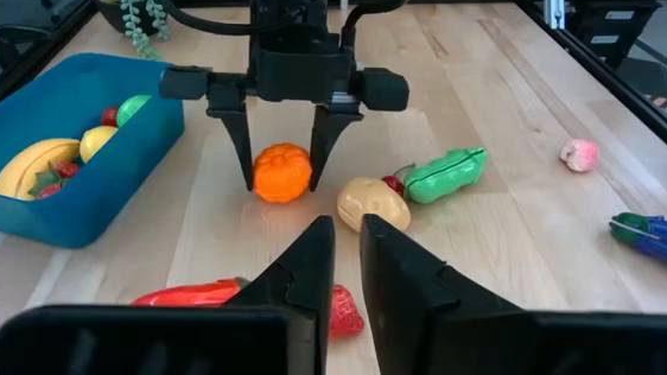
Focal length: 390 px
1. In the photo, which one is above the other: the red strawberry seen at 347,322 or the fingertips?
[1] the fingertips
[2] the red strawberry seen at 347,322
1
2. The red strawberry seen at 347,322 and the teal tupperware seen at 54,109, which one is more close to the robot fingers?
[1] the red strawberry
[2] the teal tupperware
1
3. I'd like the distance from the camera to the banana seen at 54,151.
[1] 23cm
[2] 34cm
2
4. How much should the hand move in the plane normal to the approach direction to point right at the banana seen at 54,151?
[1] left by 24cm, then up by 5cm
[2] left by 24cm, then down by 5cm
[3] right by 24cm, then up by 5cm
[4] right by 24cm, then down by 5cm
2
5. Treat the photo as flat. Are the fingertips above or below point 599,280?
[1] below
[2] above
2
